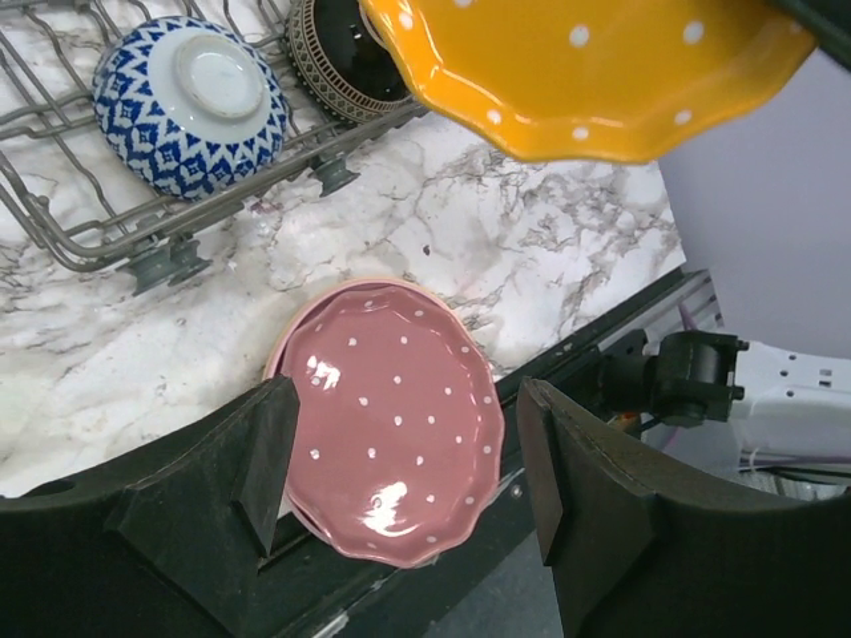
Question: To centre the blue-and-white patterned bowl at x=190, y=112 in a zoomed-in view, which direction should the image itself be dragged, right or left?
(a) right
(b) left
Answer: (a)

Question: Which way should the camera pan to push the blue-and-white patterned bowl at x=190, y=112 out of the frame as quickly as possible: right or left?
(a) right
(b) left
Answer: (a)

